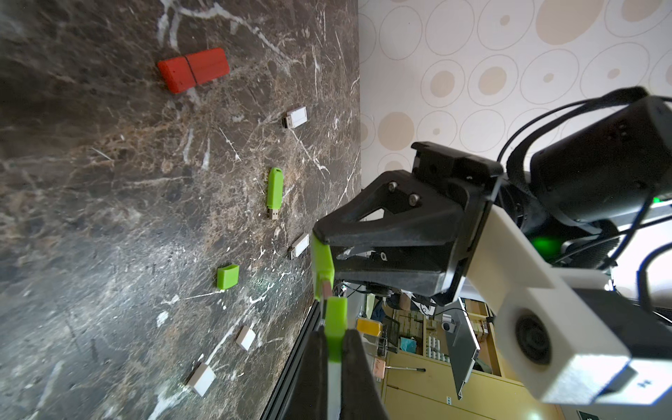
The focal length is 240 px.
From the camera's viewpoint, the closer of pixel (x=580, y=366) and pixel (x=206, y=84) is pixel (x=580, y=366).
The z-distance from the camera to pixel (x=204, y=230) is 18.7 cm.
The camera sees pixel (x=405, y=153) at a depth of 71.7 cm.
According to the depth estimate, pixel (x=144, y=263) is 14.7 cm from the camera.
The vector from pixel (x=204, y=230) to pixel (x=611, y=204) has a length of 27.1 cm.
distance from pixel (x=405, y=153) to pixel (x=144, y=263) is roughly 69.1 cm
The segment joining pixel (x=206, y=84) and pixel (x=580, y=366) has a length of 24.8 cm.
